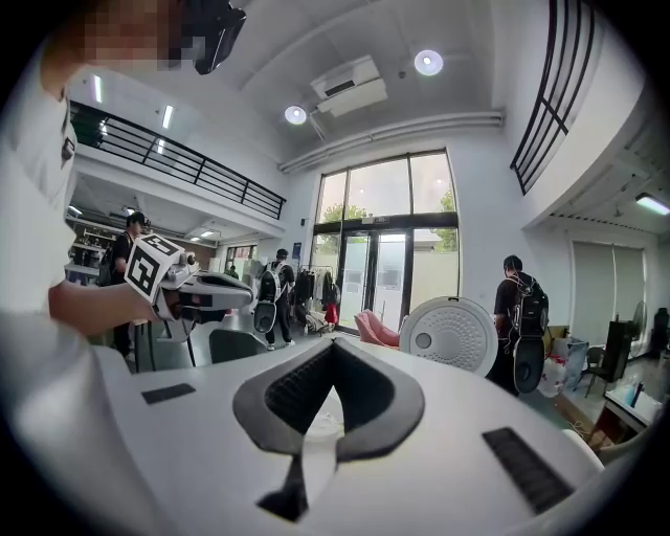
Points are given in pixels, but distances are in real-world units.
point-to-point distance the point at column 396, row 320–the point at column 372, row 134 = 4.29 meters
sensor-to-point at column 396, row 320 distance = 2.93 meters
further back: the point at column 232, row 247 or the point at column 359, row 293 = The point at column 232, row 247
distance between the point at column 359, row 293 and the point at column 358, row 202 = 2.26 meters
camera proximity the point at column 228, row 244 vs the point at column 372, row 134 = The point at column 372, row 134
camera depth of the point at column 358, row 202 = 3.85 meters
